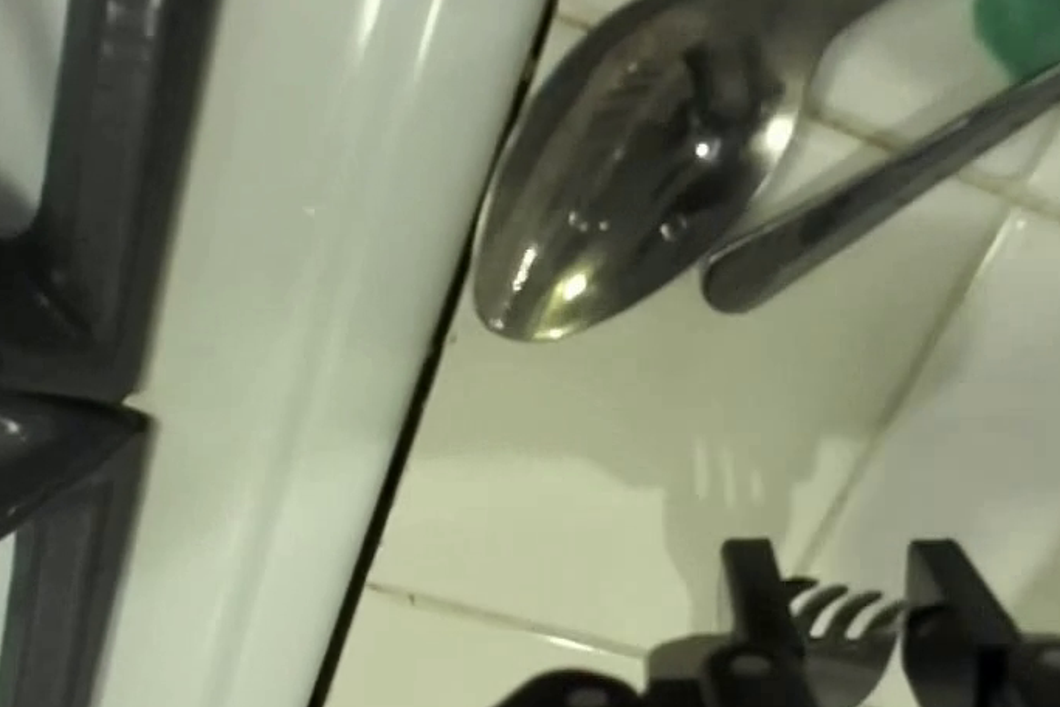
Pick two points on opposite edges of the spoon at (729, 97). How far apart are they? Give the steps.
Physical span ≈ 3.1 cm
Edge pixels: (629, 5), (787, 149)
Span in pixels = √((787 − 629)² + (149 − 5)²) = 214 px
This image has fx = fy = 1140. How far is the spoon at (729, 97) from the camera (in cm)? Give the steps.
Distance from the camera = focal length × physical span / span in pixels = 1140 × 3.1 / 214 = 16.5 cm
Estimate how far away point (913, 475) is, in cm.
21.5
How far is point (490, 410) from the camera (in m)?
0.202
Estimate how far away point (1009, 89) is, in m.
0.168
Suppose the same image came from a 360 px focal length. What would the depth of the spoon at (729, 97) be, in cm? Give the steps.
Distance from the camera = focal length × physical span / span in pixels = 360 × 3.1 / 214 = 5.2 cm
